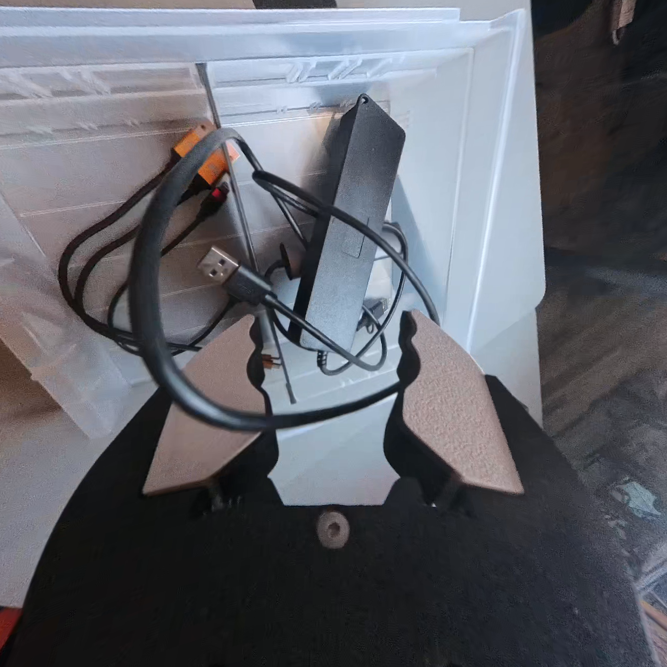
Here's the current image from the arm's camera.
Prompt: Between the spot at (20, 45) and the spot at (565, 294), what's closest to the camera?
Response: the spot at (20, 45)

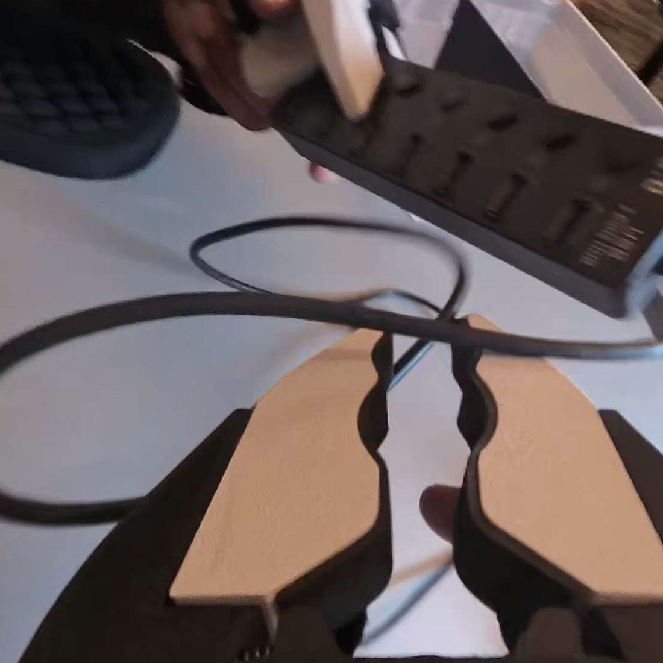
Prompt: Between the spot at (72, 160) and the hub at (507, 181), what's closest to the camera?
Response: the hub at (507, 181)

